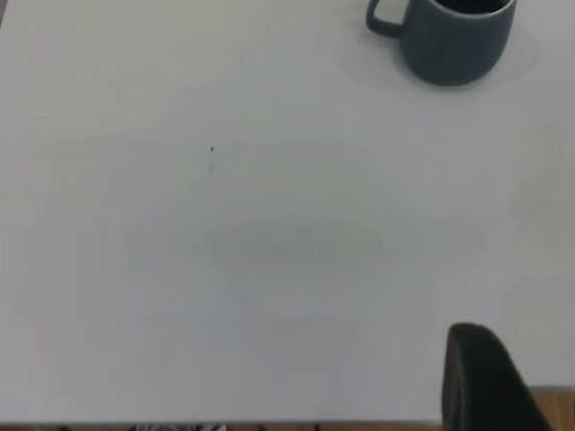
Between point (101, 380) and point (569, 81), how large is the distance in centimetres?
48.5

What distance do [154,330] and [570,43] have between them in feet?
1.54

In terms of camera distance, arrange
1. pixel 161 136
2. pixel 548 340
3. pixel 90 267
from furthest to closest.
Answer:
pixel 161 136
pixel 90 267
pixel 548 340

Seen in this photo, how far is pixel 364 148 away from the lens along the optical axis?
553 mm

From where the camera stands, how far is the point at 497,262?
500 millimetres

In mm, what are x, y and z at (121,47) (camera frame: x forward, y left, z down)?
(615, 161, -164)

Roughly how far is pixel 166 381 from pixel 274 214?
16.0 centimetres

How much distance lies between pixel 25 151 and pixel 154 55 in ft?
0.49

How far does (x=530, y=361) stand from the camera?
18.20 inches

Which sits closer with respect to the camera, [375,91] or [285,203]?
[285,203]

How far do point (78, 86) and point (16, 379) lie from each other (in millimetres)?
273

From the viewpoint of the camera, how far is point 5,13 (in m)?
0.64

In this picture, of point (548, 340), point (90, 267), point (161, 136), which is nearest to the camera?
point (548, 340)

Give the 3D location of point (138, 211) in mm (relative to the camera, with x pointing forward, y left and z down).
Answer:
(531, 126, -3)

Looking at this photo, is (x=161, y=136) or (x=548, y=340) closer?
(x=548, y=340)

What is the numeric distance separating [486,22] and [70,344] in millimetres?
418

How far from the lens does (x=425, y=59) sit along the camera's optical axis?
0.56 metres

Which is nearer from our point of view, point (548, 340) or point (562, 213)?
point (548, 340)

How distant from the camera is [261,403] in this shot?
0.46 metres

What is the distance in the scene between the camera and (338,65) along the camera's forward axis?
0.60 metres

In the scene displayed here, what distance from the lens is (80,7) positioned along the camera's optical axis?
641 mm

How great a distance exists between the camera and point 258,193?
536mm

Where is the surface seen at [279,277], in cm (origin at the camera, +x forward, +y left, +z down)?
(50.0, 0.7, 5.0)
